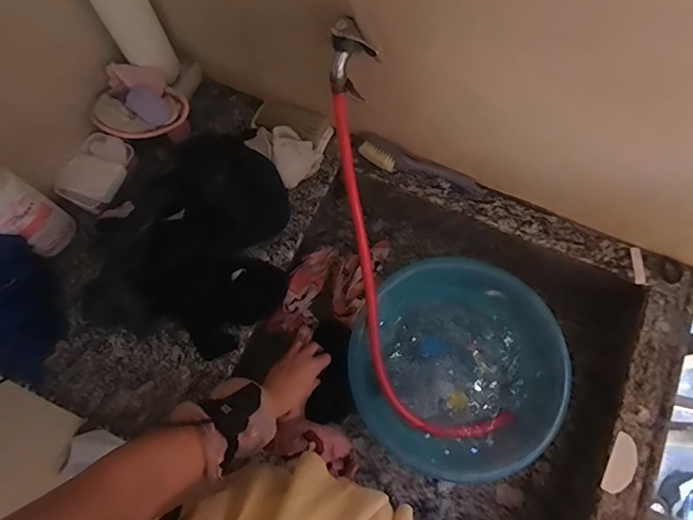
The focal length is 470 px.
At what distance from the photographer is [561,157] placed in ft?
2.443

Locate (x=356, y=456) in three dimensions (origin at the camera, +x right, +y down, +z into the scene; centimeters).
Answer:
(1.7, 32.8, 78.7)

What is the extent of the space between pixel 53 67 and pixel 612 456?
97.3cm

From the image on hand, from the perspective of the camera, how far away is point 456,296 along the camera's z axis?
863 mm

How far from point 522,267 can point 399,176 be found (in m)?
0.323

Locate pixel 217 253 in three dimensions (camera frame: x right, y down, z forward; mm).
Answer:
(-190, -10, 695)

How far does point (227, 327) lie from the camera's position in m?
0.719

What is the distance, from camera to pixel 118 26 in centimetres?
82.0

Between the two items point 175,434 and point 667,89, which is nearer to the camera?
point 175,434

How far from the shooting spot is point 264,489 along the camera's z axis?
1.682 feet

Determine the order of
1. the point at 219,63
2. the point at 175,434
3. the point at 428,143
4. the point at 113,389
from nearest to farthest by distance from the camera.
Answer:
1. the point at 175,434
2. the point at 113,389
3. the point at 428,143
4. the point at 219,63

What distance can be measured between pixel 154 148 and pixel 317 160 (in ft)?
0.965

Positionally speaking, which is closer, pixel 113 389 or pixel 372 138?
pixel 113 389

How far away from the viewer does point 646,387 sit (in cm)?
70.3

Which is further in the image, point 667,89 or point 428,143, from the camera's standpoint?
point 428,143

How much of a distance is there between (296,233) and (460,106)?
1.085 ft

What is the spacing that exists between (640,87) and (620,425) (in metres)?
0.477

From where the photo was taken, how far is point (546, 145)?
74.4cm

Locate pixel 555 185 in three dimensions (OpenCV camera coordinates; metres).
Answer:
(0.341, -0.123, 0.771)

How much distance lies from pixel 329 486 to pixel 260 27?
0.821m

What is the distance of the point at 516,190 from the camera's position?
31.27 inches

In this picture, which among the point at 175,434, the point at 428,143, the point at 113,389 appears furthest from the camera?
the point at 428,143

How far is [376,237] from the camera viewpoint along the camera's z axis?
95.0 cm
